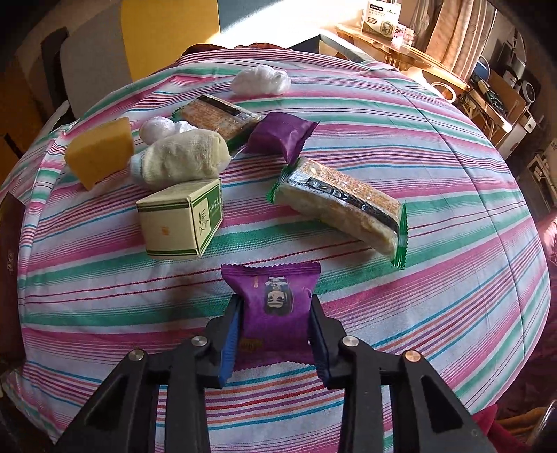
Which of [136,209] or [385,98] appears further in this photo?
[385,98]

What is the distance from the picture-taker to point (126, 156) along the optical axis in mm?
175

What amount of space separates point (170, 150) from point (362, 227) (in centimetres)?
14.6

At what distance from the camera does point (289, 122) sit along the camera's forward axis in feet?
0.539

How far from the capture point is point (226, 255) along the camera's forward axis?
14.9cm

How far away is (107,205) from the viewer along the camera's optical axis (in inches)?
6.51

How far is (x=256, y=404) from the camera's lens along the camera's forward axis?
10.5 centimetres

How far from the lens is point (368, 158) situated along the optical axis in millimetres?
191

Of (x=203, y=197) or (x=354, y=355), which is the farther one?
(x=203, y=197)

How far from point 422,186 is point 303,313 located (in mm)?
189

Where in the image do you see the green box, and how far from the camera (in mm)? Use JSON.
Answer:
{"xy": [180, 219], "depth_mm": 90}

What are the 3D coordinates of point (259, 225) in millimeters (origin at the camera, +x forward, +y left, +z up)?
(160, 11, 14)

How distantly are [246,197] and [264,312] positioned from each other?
100 millimetres

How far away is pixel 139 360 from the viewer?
6.1cm

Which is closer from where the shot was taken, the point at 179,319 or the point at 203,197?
the point at 203,197

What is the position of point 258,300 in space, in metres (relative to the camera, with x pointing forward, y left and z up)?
(0.107, 0.008, -0.029)

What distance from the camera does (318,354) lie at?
0.080 metres

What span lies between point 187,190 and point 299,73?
32.2 cm
